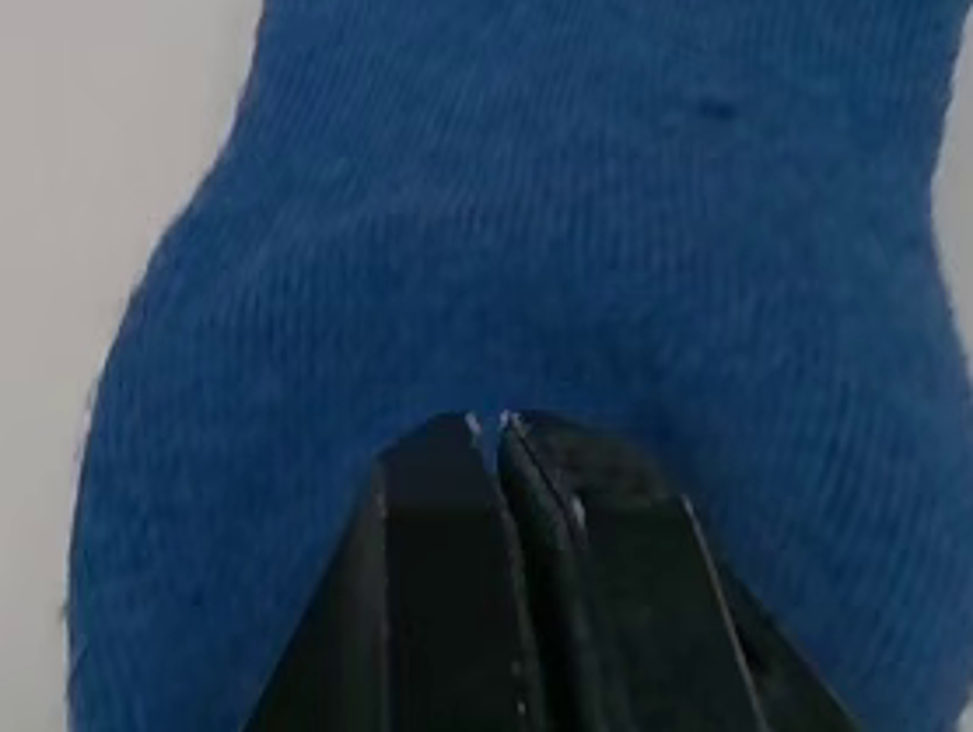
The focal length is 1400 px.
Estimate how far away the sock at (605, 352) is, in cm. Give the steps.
Real size ≈ 7.2 cm
Opposite edges: (106, 365), (956, 343)
Apparent size = √((956 - 106)² + (365 - 343)²) = 850 px
Depth = focal length × real size / apparent size = 1400 × 7.2 / 850 = 11.9 cm
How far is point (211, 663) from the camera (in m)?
0.099
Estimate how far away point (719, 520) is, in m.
0.099
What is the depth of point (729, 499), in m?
0.100
